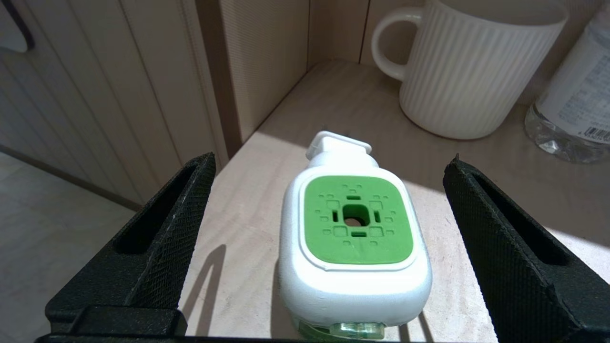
Q: Is the spot at (x=410, y=136) out past 60 centimeters from the camera? Return a boolean.
A: False
Q: Find the depth of the spot at (x=269, y=303). Measure in centimeters.
A: The spot at (x=269, y=303) sits about 16.3 centimeters away.
Q: Give me the range from the camera to the spot at (x=415, y=35). Measure in centimeters.
A: Its depth is about 25.8 centimeters.
Q: distance from the spot at (x=269, y=303) to the spot at (x=410, y=136)? Measure in centimeters.
A: It comes to 17.8 centimeters.
Q: What's the distance from my viewpoint to the spot at (x=168, y=107)? Measure in centimeters.
A: Its depth is about 62.7 centimeters.
Q: How far are the spot at (x=213, y=25) and the spot at (x=168, y=107) from each other? Measure in centimeters.
A: About 50.0 centimeters apart.
Q: What's the depth to the spot at (x=97, y=163)? Measure in centimeters.
A: Roughly 96.5 centimeters.
